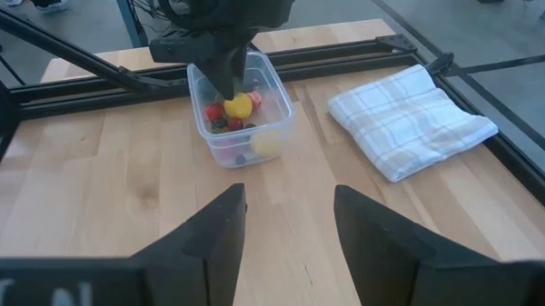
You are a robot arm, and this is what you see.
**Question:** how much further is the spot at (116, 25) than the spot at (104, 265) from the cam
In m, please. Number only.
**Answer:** 2.194

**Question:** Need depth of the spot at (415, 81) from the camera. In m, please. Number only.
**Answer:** 0.466

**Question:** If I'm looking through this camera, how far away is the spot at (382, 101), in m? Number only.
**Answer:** 0.447

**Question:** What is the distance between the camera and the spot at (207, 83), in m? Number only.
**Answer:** 0.470

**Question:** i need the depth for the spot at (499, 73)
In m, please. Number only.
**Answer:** 2.014

